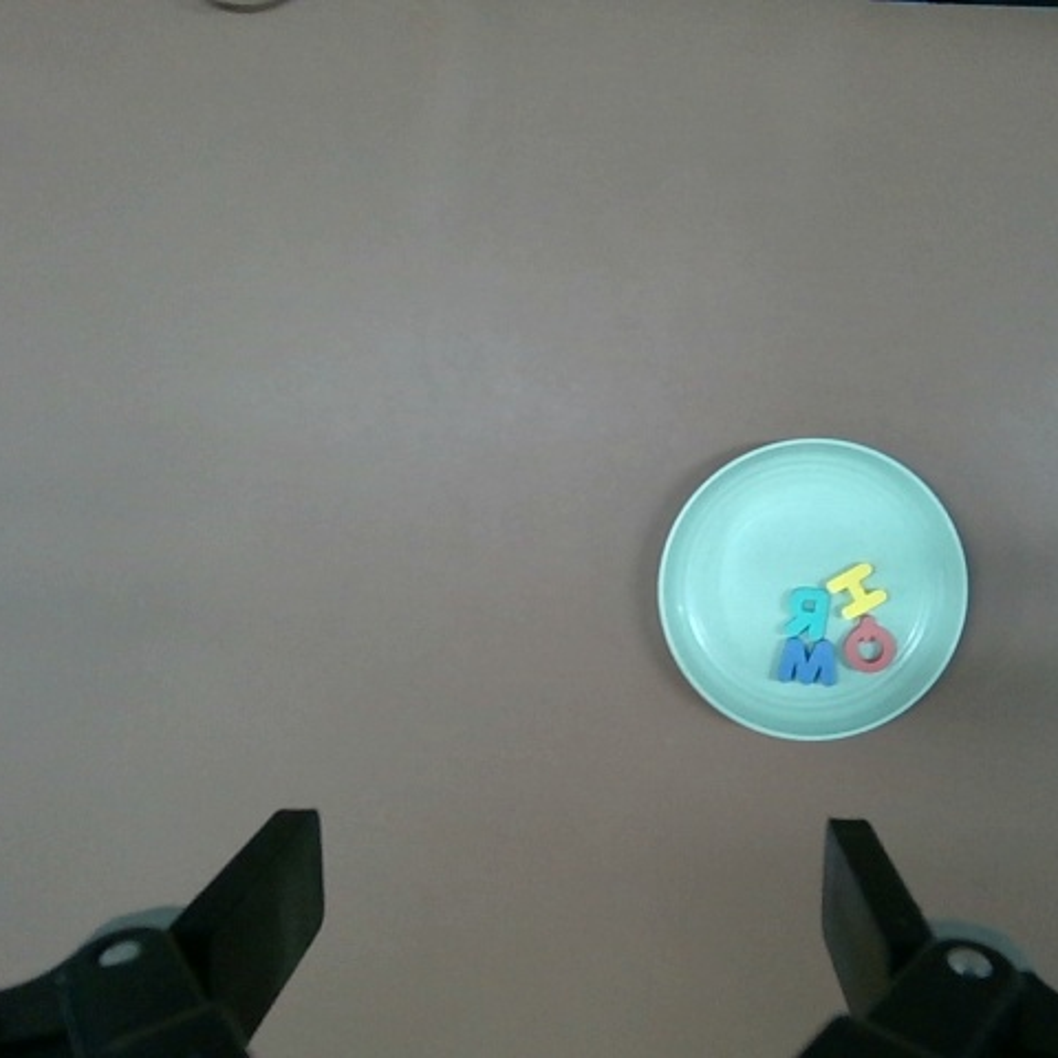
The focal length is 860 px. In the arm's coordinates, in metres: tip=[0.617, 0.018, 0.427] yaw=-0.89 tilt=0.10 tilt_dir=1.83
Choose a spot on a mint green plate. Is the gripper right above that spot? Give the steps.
Mint green plate: at (794, 512)
Going straight down, the gripper lands at: (672, 601)
Gap right in the image ≈ 0.083 m
Gap up in the image ≈ 0.059 m
Image right, in the arm's axes = (cos(yaw), sin(yaw)) = (cos(-0.89), sin(-0.89)) = (0.629, -0.777)
Image up, in the arm's axes = (-sin(yaw), cos(yaw)) = (0.777, 0.629)
Move = gap right × image right + gap up × image up = 0.083 × (0.629, -0.777) + 0.059 × (0.777, 0.629) = (0.098, -0.027) m
Goal = tip + move = (0.617, 0.018) + (0.098, -0.027) = (0.715, -0.009) m
Distance to move = √(0.098² + (-0.027)²) = 0.102 m
Lined up (within 0.02 m)? 0.102 ≥ 0.02, so no
